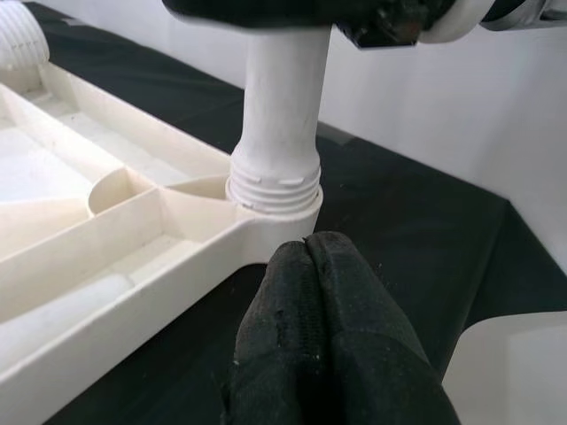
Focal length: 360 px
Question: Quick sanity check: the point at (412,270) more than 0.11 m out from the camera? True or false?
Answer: true

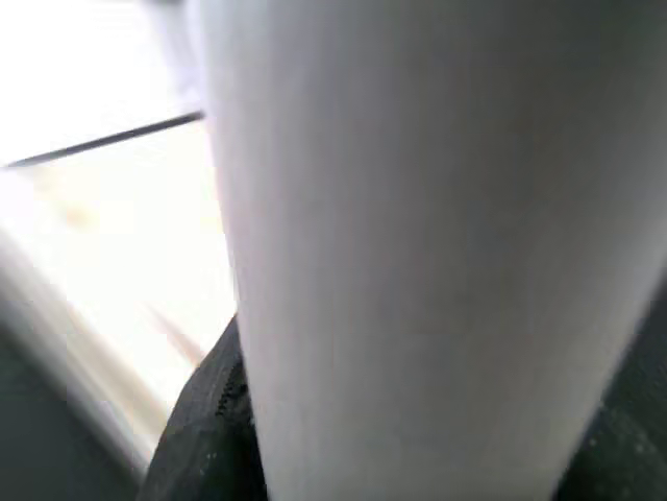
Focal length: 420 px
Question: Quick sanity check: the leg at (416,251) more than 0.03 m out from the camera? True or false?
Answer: true

